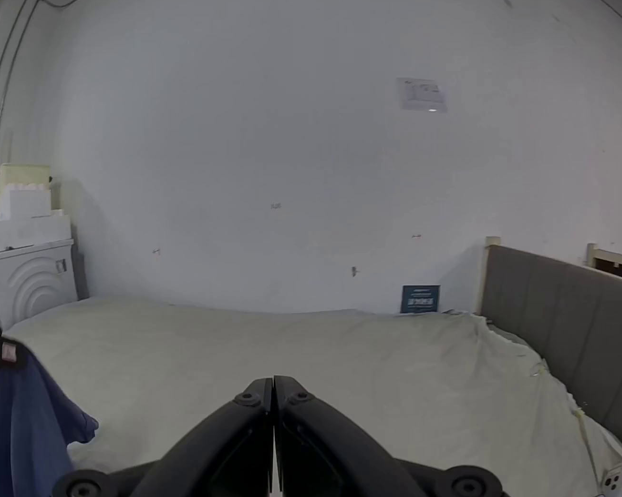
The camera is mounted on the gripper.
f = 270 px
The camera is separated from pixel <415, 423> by 459 mm.
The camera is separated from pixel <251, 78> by 1108 mm.
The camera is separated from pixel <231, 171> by 1172 mm.
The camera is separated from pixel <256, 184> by 1170 mm.
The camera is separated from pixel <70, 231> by 1210 mm.
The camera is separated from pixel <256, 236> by 1197 mm.
